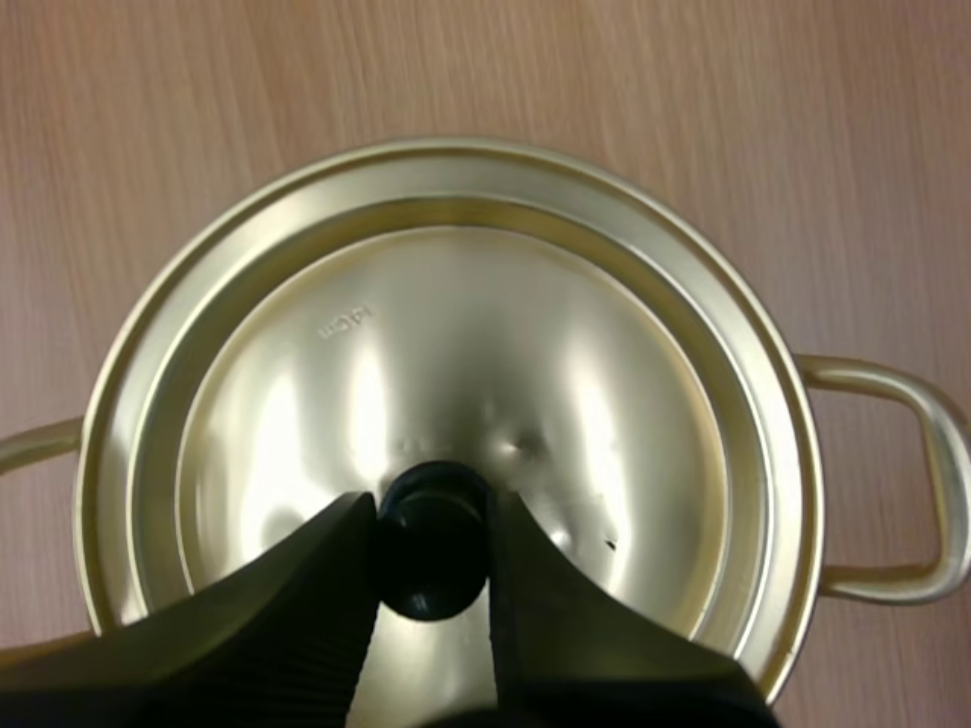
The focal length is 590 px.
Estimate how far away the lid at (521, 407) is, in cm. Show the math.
Physical size ~ 16.5 cm
Edges: (105, 366), (813, 437)
Size in pixels = sqrt((813 - 105)**2 + (437 - 366)**2) = 712 px
Depth = focal length * physical size / size in pixels = 590 * 16.5 / 712 = 13.7 cm
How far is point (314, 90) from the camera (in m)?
0.204
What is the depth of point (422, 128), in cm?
20.4
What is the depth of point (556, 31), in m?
0.204
